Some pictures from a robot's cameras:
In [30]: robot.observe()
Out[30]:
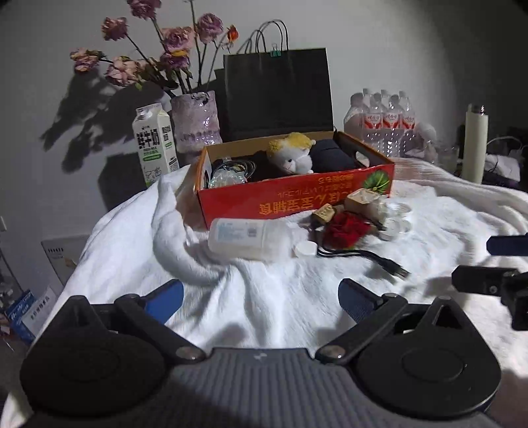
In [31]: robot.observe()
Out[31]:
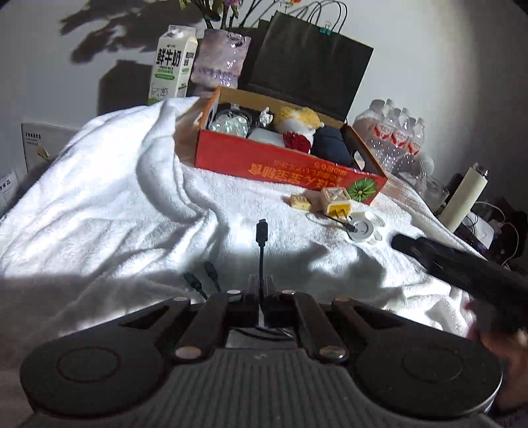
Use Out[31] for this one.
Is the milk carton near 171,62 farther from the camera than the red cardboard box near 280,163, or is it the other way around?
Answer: The milk carton is the more distant one.
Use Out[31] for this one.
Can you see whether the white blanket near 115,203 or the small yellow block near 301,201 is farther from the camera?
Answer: It's the small yellow block.
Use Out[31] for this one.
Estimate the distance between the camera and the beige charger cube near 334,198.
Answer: I'd say 349 millimetres.
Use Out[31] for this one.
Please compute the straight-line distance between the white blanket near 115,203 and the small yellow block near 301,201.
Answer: That's roughly 250 millimetres.
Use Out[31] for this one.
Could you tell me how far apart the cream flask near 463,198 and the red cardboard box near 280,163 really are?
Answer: About 493 millimetres.
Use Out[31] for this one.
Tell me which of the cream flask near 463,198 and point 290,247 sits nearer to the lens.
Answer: Point 290,247 sits closer.
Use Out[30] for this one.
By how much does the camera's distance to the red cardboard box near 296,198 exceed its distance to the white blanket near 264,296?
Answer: About 144 millimetres.
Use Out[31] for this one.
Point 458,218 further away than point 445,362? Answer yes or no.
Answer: Yes.
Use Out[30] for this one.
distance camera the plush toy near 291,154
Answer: The depth is 441 millimetres.
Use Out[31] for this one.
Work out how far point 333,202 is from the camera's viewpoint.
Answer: About 342 millimetres.
